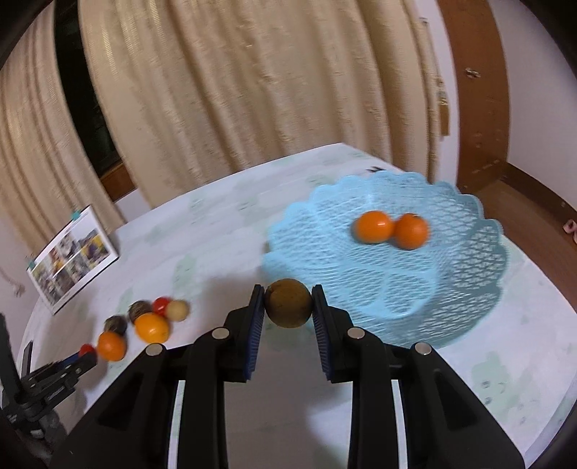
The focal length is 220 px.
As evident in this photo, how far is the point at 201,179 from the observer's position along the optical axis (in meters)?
0.607

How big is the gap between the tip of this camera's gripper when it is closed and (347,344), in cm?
6.1

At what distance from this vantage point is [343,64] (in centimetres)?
54.7

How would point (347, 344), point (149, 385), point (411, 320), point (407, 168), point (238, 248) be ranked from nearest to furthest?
point (149, 385) → point (347, 344) → point (411, 320) → point (238, 248) → point (407, 168)

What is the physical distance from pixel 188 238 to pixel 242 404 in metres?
0.286

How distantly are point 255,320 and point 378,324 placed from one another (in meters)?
0.117

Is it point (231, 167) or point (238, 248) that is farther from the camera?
point (231, 167)

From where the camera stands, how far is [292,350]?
0.166 metres

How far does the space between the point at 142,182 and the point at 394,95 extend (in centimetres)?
92.1

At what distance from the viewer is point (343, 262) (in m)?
0.221

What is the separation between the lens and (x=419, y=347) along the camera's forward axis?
62 mm

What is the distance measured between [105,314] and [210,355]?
34.7cm

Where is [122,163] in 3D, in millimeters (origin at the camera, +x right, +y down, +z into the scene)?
(-586, -262, 606)

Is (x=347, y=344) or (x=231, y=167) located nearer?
(x=347, y=344)

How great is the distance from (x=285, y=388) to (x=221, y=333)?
0.106m

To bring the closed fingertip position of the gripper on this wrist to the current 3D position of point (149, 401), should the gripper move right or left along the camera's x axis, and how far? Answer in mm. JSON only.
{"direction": "left", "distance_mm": 39}

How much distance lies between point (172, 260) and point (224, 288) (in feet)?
0.439

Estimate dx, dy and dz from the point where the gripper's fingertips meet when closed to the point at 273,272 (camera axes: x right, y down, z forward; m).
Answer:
(-0.011, -0.009, 0.040)

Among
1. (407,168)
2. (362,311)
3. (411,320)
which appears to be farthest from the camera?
(407,168)

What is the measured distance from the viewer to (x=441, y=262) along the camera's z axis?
6.95 inches

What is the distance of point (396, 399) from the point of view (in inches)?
4.16

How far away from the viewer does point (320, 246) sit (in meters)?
0.230

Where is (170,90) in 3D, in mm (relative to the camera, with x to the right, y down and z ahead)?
(-311, -392, 439)

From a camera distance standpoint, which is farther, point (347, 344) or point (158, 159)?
point (158, 159)

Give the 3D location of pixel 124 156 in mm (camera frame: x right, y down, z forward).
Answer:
(-482, -239, 500)

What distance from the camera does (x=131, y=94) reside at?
17.66 inches

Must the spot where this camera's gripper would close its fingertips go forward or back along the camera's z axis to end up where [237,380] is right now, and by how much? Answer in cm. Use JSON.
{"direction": "back", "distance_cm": 6.7}
